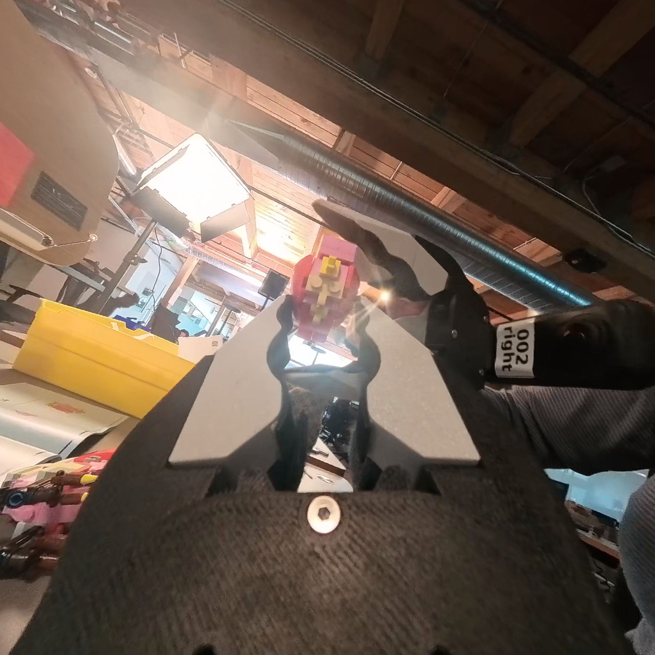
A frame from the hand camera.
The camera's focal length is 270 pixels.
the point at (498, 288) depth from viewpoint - 2925 millimetres
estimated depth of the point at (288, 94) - 2203 millimetres
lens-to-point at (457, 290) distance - 191 millimetres
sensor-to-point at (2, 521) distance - 142 millimetres
